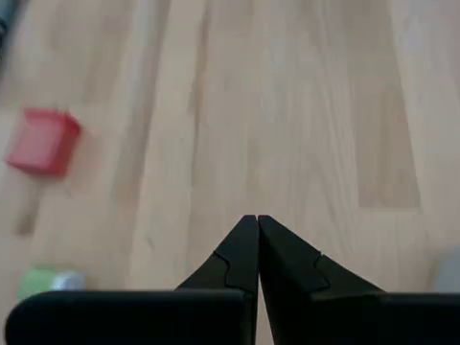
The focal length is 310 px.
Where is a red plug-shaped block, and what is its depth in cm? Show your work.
Location: (42, 151)
Endpoints: (19, 132), (72, 151)
Apparent size = sqrt((72 - 19)**2 + (151 - 132)**2) = 56 px
Actual size ~ 4.8 cm
Distance = focal length * actual size / apparent size = 310 * 4.8 / 56 = 26.6 cm
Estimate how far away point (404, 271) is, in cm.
23.3
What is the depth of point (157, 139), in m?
0.29
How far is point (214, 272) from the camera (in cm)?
6.5
